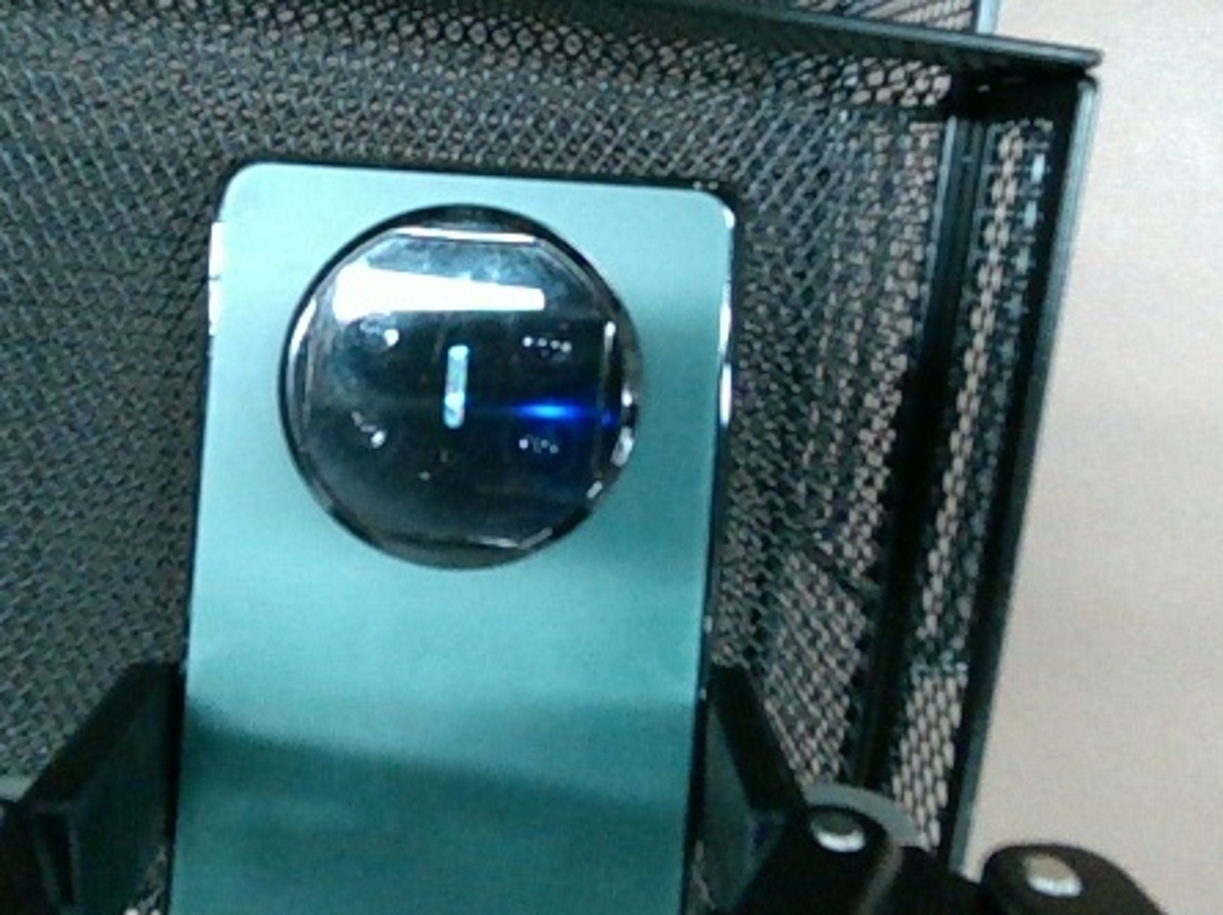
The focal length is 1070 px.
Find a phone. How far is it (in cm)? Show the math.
Position in the image: (468, 372)
Endpoints: (196, 567), (704, 600)
Size in the image = sqrt((704 - 196)^2 + (600 - 567)^2) = 509 px
True size ≈ 6.7 cm
Depth = focal length * true size / size in the image = 1070 * 6.7 / 509 = 14.1 cm
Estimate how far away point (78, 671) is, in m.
0.287
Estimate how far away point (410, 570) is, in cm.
14.0
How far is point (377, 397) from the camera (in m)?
0.139
